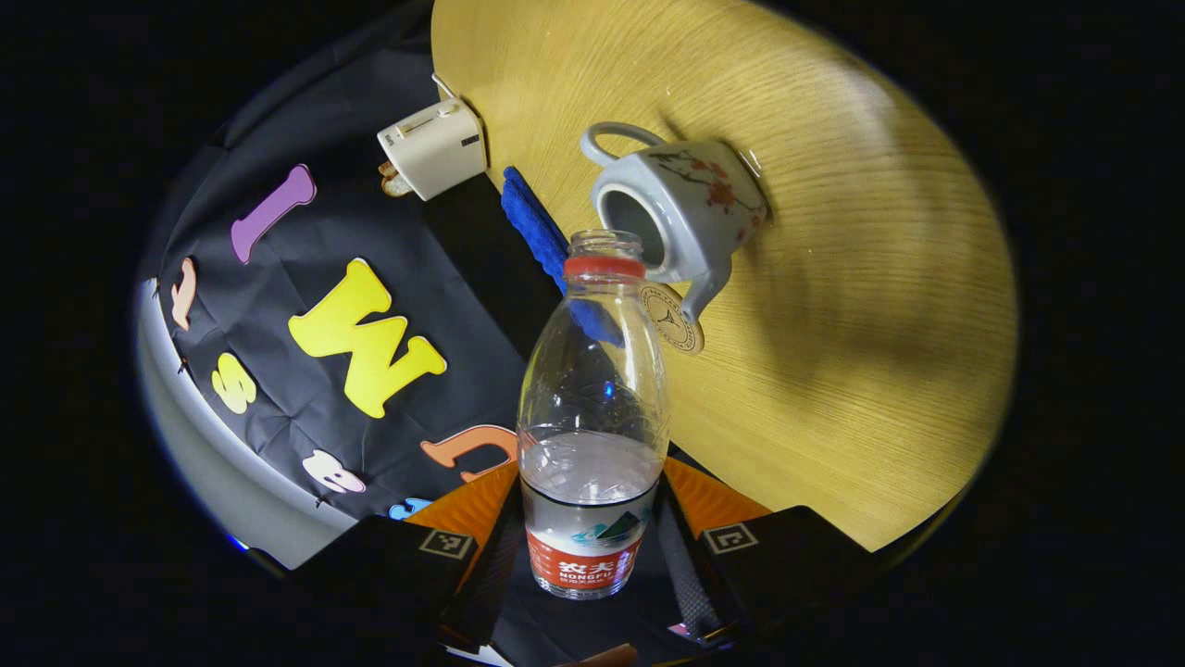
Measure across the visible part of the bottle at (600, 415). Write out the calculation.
Physical size: about 5.3 cm
Edges: (518, 415), (667, 415)
Size in pixels = 667 - 518 = 149 px
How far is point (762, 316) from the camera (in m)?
0.19
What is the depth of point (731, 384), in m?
0.29
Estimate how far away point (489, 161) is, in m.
0.42
